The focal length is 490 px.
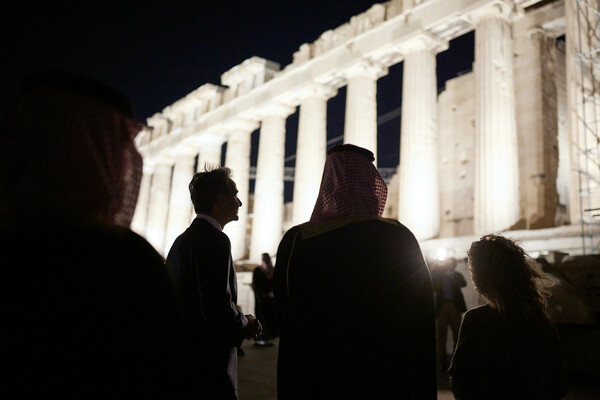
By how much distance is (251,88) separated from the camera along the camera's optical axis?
28.2 m

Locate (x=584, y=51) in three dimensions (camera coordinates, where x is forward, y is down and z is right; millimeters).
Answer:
(14359, -4350, 8334)

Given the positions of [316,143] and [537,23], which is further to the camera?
[316,143]

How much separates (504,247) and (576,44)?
1393 cm

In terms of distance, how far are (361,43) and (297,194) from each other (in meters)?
7.56

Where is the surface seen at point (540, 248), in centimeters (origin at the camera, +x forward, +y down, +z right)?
(1412, 140, 693)

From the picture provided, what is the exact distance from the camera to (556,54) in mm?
20938

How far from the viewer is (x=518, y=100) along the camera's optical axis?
66.5ft

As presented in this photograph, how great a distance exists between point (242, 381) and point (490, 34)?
15.2m

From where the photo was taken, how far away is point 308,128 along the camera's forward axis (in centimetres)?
2477

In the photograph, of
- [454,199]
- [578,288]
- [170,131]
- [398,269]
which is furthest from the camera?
[170,131]

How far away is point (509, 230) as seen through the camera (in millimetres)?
15555

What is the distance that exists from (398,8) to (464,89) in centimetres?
558

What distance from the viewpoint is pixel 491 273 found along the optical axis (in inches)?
138

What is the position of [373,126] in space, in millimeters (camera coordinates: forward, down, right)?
(21969, -3294, 3294)

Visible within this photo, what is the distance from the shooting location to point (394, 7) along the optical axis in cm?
2089

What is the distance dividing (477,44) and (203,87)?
61.3ft

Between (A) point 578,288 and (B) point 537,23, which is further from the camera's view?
(B) point 537,23

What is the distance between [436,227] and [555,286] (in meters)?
10.6

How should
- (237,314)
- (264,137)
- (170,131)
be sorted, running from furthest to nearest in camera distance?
(170,131), (264,137), (237,314)

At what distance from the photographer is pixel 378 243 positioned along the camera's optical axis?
2693 millimetres

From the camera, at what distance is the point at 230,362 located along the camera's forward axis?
3.53m

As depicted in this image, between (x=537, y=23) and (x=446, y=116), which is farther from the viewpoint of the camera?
(x=446, y=116)
